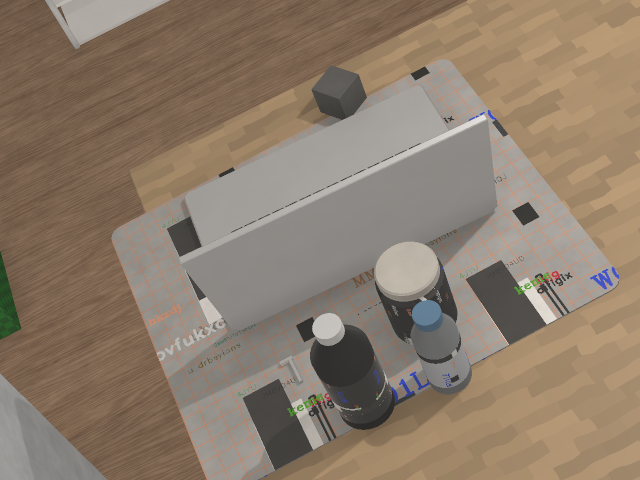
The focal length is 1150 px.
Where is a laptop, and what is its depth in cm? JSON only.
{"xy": [339, 213], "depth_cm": 121.3}
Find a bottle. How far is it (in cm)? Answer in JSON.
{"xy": [351, 373], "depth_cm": 115.3}
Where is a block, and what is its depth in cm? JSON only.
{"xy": [339, 93], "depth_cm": 148.6}
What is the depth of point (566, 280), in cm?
128.4
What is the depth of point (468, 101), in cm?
147.9
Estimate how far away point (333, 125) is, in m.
1.503
